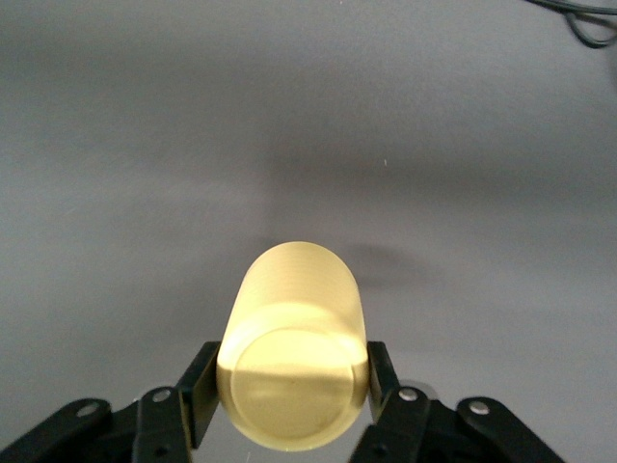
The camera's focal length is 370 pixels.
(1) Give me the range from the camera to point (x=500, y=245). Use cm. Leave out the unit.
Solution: 28.4
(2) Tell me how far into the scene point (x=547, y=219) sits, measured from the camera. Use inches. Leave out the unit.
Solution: 11.0
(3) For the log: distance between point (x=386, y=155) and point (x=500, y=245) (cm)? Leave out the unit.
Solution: 11.2
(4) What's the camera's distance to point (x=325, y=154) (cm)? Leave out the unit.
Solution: 27.6
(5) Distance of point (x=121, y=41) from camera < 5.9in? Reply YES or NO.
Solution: NO
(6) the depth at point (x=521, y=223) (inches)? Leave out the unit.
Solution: 11.1
